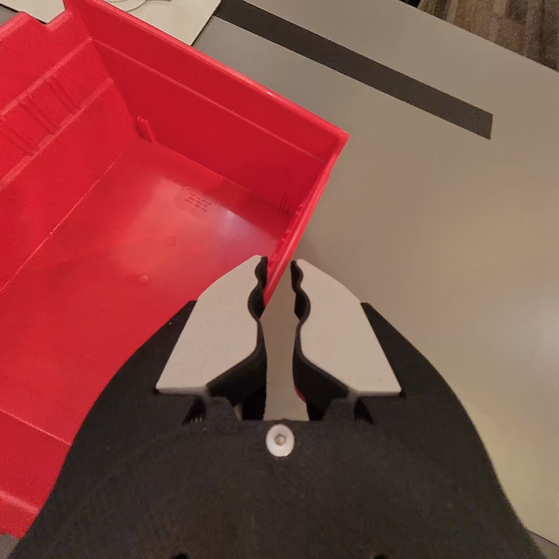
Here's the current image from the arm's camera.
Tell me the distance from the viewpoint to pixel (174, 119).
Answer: 206 millimetres
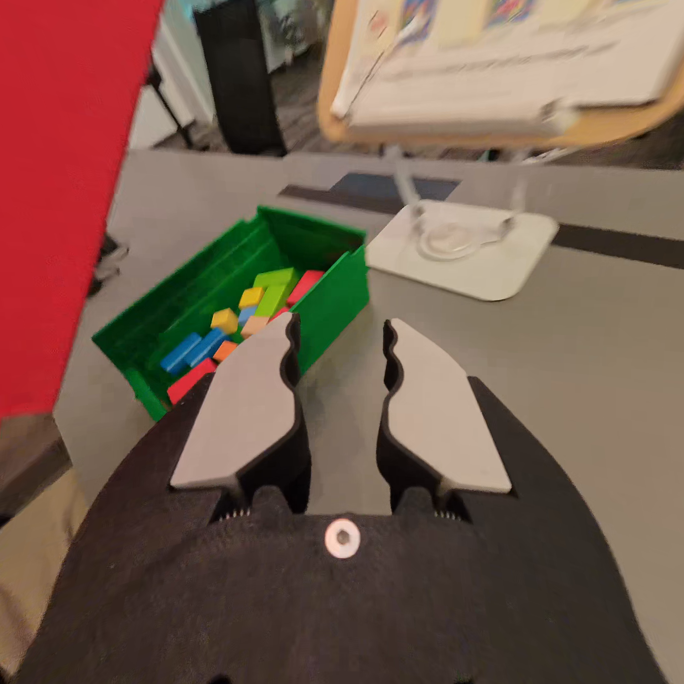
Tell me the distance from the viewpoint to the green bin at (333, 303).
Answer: 324 millimetres
